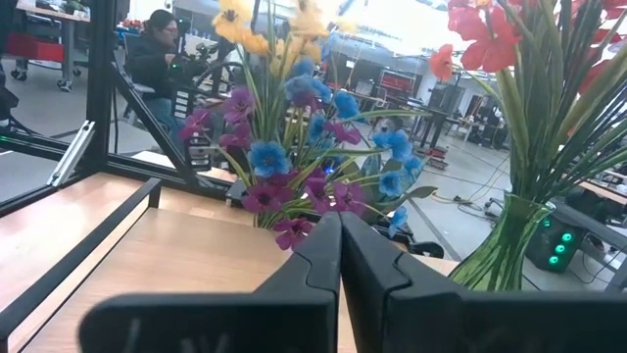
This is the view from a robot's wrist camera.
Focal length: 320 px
Which one's nearer, the spot at 163,259 or the spot at 592,142?
the spot at 592,142
Is the spot at 552,178 farther from the camera than the spot at 171,193, or is it the other way around?
the spot at 171,193
Camera distance of the spot at 454,216?
~3337 mm
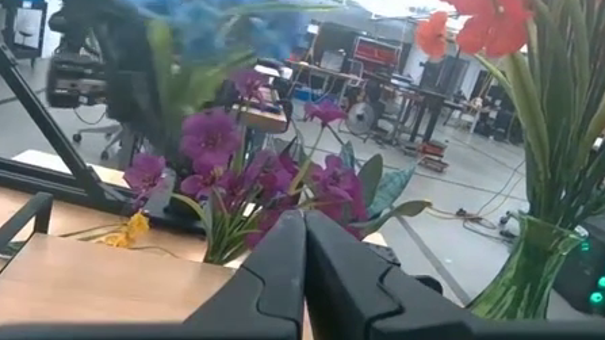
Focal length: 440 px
Which one's nearer, the spot at 144,79 or the spot at 378,210?
the spot at 144,79
Is the spot at 498,249 farther from the camera than the spot at 575,277, or is it the other way around?
the spot at 498,249
Camera distance of the spot at 424,243?
~3142 mm
